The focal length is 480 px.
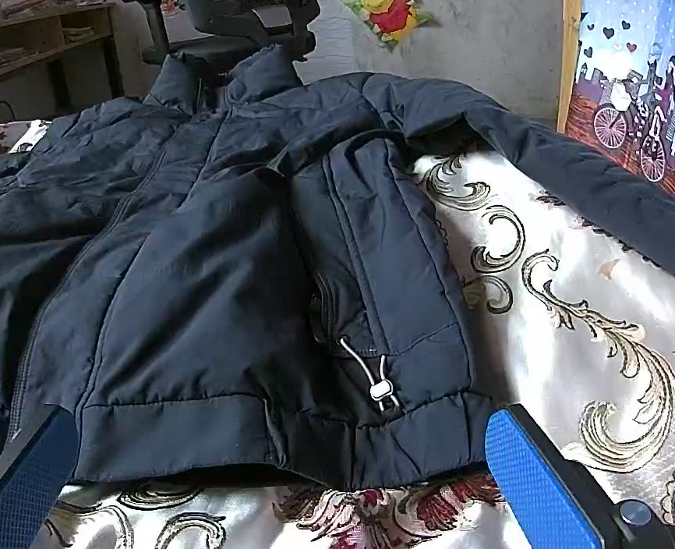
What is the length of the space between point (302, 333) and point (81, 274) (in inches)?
6.47

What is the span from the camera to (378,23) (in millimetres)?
1966

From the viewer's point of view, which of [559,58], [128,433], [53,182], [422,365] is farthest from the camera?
[559,58]

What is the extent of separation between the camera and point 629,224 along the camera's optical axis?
0.986 feet

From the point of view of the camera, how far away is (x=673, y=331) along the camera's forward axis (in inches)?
9.92

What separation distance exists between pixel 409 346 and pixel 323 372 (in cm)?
5.1

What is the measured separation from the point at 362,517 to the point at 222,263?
16.4cm

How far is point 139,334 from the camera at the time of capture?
0.796ft

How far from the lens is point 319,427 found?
0.763ft

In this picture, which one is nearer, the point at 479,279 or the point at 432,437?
the point at 432,437

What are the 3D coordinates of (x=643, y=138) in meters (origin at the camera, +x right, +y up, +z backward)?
(0.677, 0.289, -0.862)

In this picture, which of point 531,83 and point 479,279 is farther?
point 531,83

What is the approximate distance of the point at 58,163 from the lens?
0.462 metres

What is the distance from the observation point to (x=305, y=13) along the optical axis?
51.68 inches

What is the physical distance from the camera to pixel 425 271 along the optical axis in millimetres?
287

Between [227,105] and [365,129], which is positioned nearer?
[365,129]

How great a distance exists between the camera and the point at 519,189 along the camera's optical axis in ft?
1.287

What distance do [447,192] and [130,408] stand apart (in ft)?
1.054

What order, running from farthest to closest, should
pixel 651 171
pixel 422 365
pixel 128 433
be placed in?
pixel 651 171
pixel 422 365
pixel 128 433

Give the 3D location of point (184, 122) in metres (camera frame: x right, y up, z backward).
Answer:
(-0.209, 0.212, -0.617)

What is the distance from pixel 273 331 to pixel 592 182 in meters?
0.259

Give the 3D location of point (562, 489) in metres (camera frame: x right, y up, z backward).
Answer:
(0.043, -0.040, -0.077)

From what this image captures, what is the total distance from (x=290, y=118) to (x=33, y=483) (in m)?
0.532
